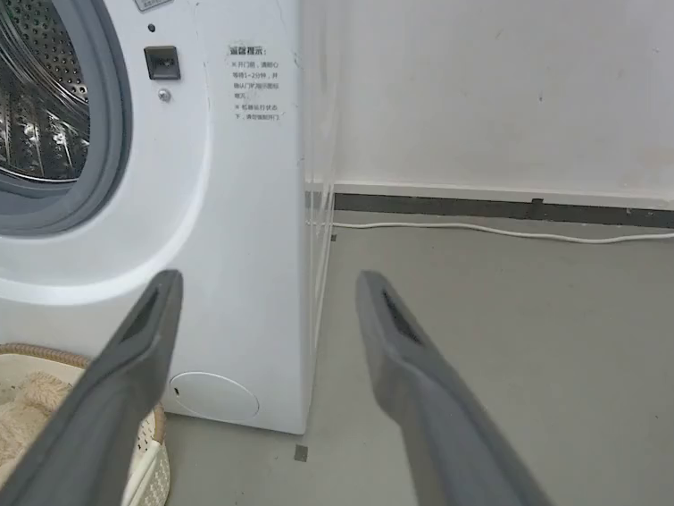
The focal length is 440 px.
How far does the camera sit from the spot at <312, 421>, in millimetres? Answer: The camera is 606 mm from the spot at <312, 421>.
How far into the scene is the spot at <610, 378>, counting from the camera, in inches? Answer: Roughly 27.1 in.
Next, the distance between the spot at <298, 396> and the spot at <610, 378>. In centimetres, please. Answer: Approximately 46.8 cm.
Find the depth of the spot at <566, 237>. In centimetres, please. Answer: Looks like 91.6 cm.
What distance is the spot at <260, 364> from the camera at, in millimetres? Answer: Around 458 mm.
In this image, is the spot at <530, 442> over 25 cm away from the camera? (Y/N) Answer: Y
